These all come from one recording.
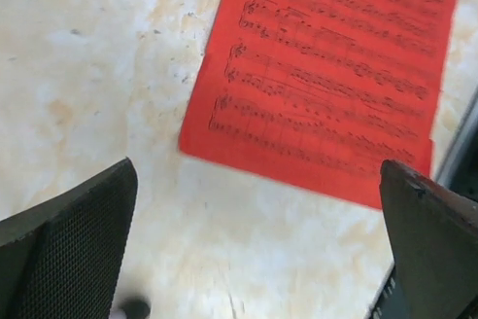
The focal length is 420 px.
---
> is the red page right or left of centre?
right
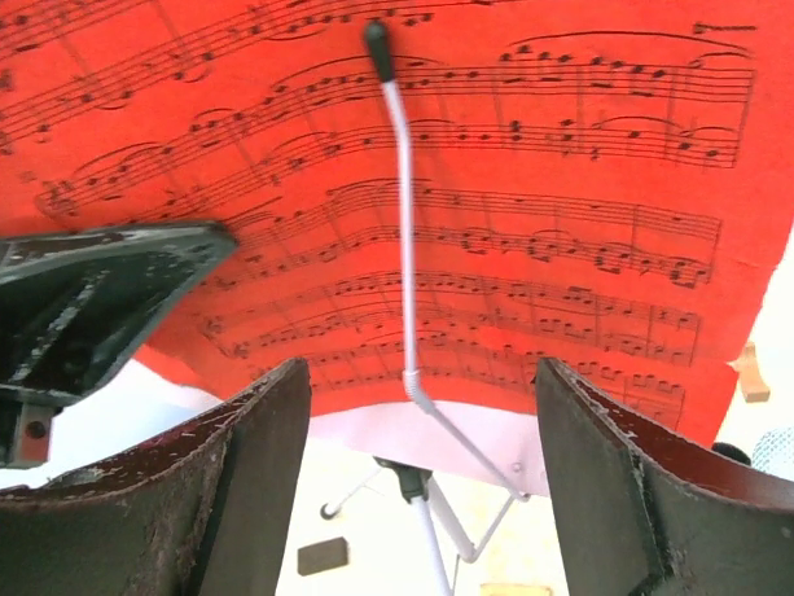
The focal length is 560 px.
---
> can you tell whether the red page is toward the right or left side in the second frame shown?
left
